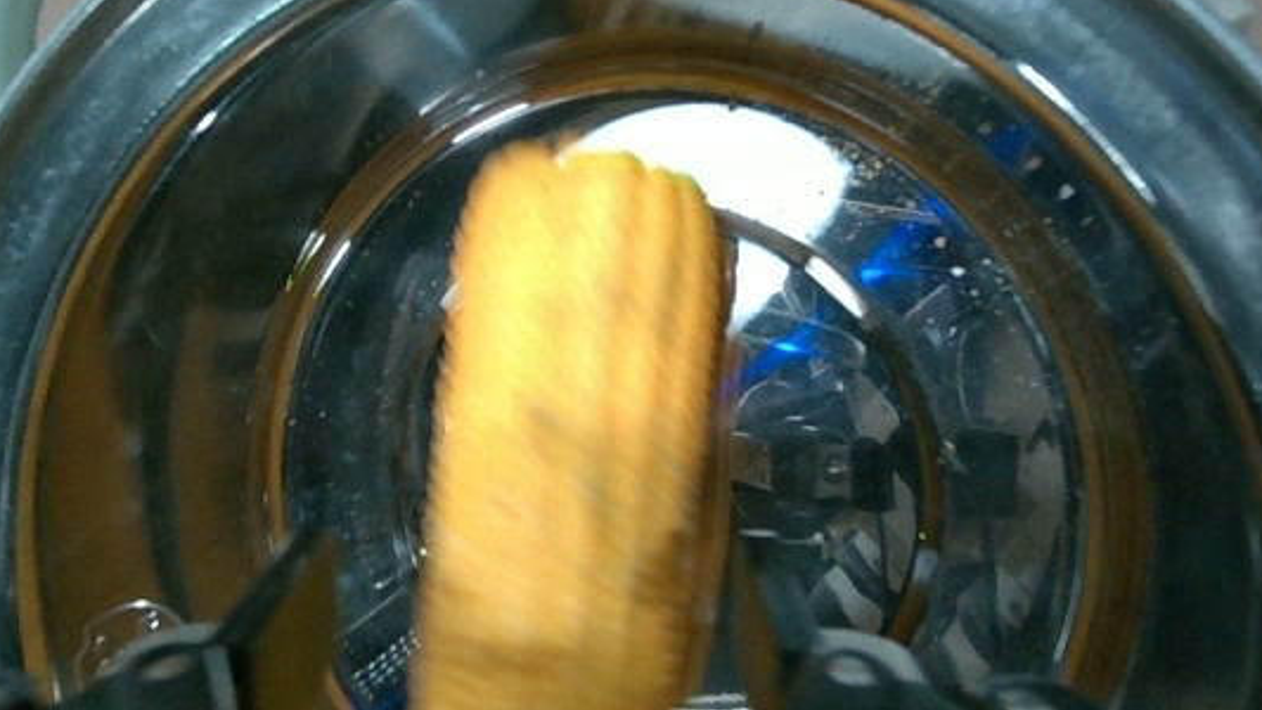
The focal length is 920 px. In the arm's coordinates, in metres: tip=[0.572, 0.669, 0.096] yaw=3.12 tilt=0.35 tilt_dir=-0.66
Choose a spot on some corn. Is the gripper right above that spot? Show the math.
Corn: pixel (567, 543)
Going straight down, the gripper lands at: (542, 573)
Offset right in the image ≈ 0.009 m
Offset up in the image ≈ 0.009 m
Image right, in the arm's axes = (cos(yaw), sin(yaw)) = (cos(3.12), sin(3.12)) = (-1.000, 0.022)
Image up, in the arm's axes = (-sin(yaw), cos(yaw)) = (-0.022, -1.000)
Move = offset right × image right + offset up × image up = 0.009 × (-1.000, 0.022) + 0.009 × (-0.022, -1.000) = (-0.009, -0.009) m
New position = tip + move = (0.572, 0.669) + (-0.009, -0.009) = (0.563, 0.660) m
Length of the move = √((-0.009)² + (-0.009)²) = 0.013 m
Lined up (within 0.02 m)? 0.013 < 0.02, so yes
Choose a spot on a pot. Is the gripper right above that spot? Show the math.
Pot: pixel (1040, 223)
Going straight down, the gripper lands at: (542, 573)
Offset right in the image ≈ 0.086 m
Offset up in the image ≈ 0.061 m
Image right, in the arm's axes = (cos(yaw), sin(yaw)) = (cos(3.12), sin(3.12)) = (-1.000, 0.022)
Image up, in the arm's axes = (-sin(yaw), cos(yaw)) = (-0.022, -1.000)
Move = offset right × image right + offset up × image up = 0.086 × (-1.000, 0.022) + 0.061 × (-0.022, -1.000) = (-0.087, -0.059) m
New position = tip + move = (0.572, 0.669) + (-0.087, -0.059) = (0.485, 0.610) m
Length of the move = √((-0.087)² + (-0.059)²) = 0.105 m
Lined up (within 0.02 m)? 0.105 ≥ 0.02, so no
